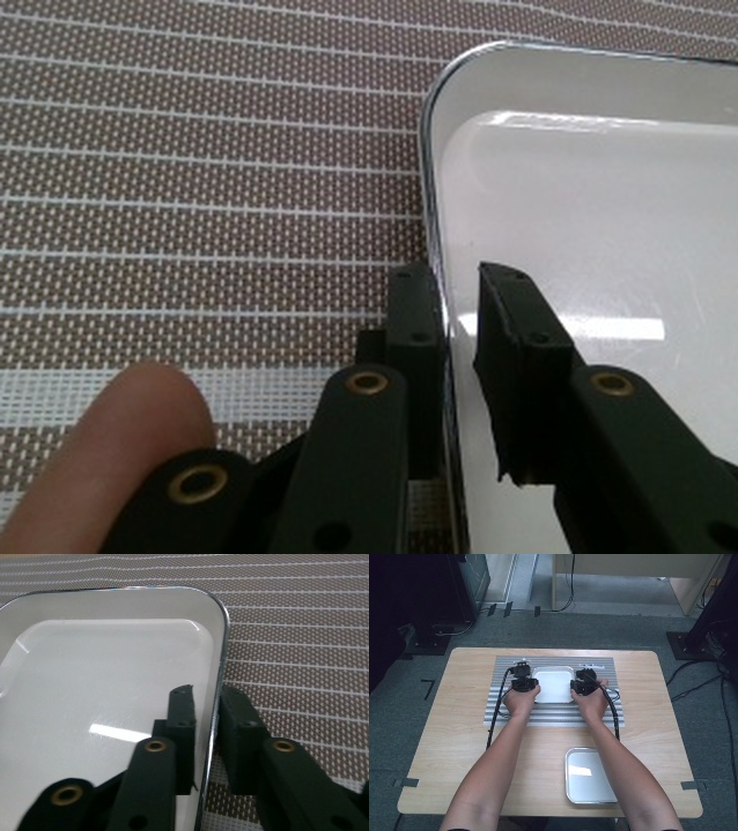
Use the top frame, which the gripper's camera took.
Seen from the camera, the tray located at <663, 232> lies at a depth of 12.2 centimeters.
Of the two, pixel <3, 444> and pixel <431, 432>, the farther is pixel <3, 444>.
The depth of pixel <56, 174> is 12.0 centimeters.
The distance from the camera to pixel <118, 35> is 13.4 centimeters.
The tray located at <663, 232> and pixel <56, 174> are 14.7 centimeters apart.
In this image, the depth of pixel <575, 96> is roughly 12.4 centimeters.
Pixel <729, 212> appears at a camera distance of 12.9 centimeters.
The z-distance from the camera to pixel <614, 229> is 11.9 centimeters.
